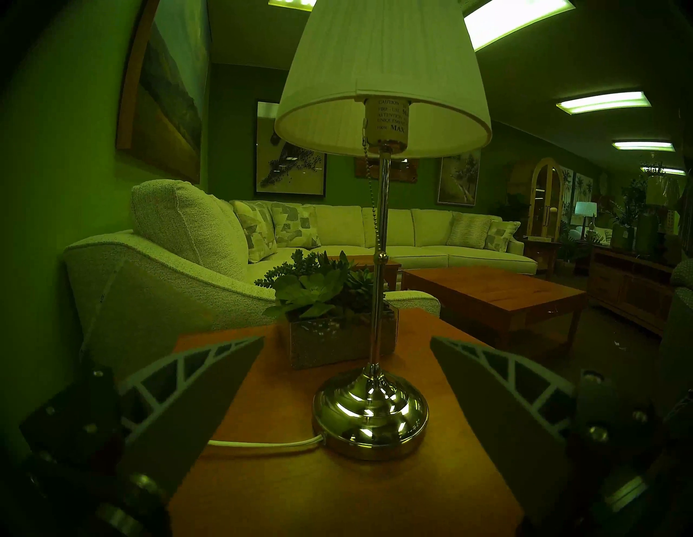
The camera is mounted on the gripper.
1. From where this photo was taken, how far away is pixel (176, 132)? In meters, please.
That's 1.209 m.
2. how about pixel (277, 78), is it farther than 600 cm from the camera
no
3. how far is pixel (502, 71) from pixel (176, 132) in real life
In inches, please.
Somewhere around 128.3 in.
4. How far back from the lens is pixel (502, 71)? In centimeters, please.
248.9 cm, roughly.
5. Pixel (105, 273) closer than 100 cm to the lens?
yes
